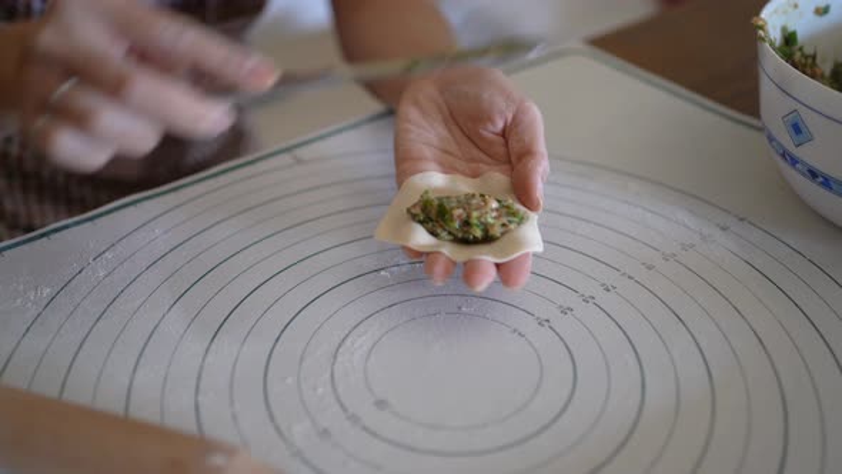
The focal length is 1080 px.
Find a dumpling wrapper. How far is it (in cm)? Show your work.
Location: (457, 251)
Edge pixels: (387, 210), (540, 232)
Apparent size = √((540 − 387)² + (232 − 210)²) = 155 px
Real size ≈ 9.0 cm
Distance from the camera = focal length × real size / apparent size = 1080 × 9.0 / 155 = 62.7 cm
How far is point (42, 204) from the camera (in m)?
0.784
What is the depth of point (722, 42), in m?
0.875
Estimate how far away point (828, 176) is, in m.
0.621
